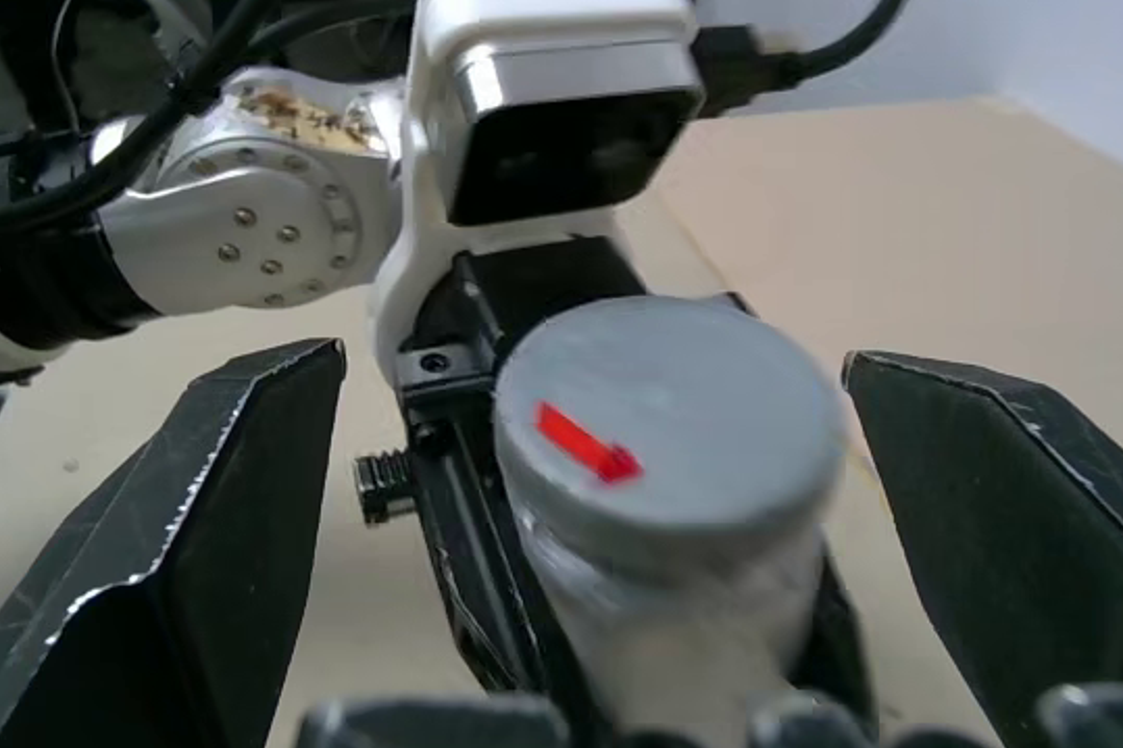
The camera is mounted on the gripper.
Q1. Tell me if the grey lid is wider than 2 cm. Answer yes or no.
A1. yes

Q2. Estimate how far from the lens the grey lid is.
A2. approximately 10.4 cm

